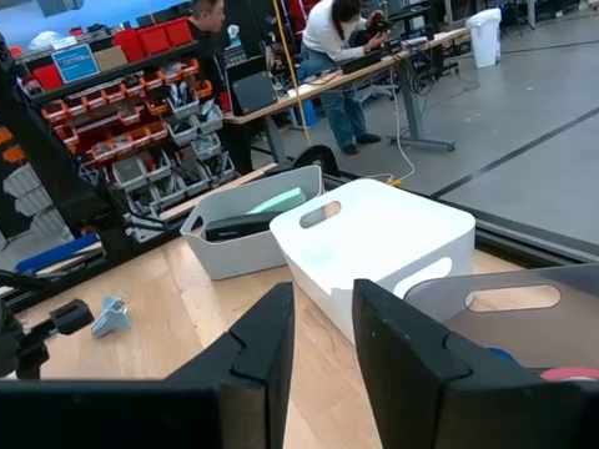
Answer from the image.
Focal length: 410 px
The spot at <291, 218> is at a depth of 47.6 cm.
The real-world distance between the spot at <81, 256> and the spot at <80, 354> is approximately 36.8 cm.
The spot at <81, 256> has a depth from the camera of 79.7 cm.
